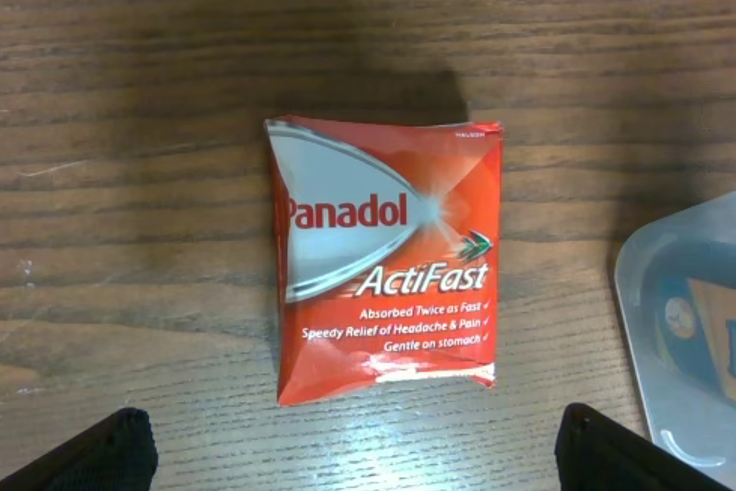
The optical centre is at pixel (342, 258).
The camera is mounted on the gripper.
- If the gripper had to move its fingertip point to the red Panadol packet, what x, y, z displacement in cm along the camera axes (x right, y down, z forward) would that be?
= (1.3, -5.3, 4.2)
